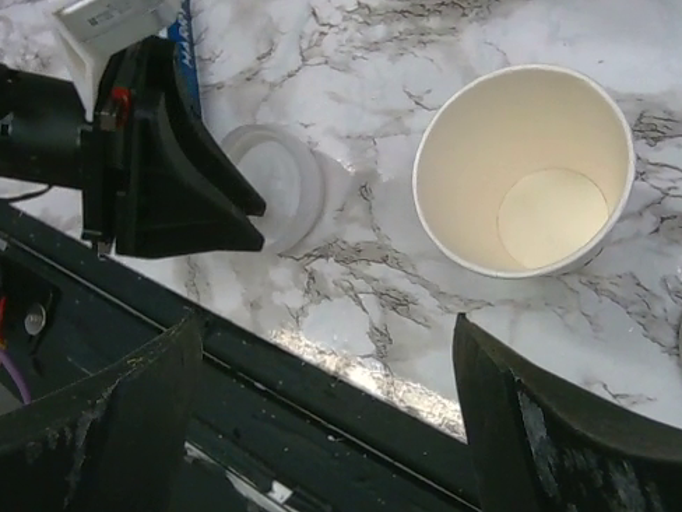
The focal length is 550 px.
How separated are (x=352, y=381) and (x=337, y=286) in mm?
65

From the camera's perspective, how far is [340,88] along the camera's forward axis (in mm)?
399

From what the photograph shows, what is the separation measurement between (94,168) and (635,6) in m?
0.309

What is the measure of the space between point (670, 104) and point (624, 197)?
0.446ft

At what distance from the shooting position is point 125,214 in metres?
0.292

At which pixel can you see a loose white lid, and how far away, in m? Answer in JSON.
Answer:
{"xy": [288, 185], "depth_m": 0.406}

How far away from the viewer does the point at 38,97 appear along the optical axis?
26.7 centimetres

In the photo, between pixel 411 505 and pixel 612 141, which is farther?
pixel 411 505

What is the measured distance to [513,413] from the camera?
0.091 metres

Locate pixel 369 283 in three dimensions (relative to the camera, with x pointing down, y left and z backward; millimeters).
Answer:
(18, -19, -366)

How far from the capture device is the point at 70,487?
0.253ft

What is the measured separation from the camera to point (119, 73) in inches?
10.28

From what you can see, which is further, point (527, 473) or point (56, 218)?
point (56, 218)

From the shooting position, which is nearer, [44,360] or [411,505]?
[411,505]

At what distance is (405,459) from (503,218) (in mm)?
160

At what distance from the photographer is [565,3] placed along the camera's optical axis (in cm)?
33.0

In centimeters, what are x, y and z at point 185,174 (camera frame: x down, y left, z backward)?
(-4.3, 8.2, -29.0)

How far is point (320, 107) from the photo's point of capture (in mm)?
405
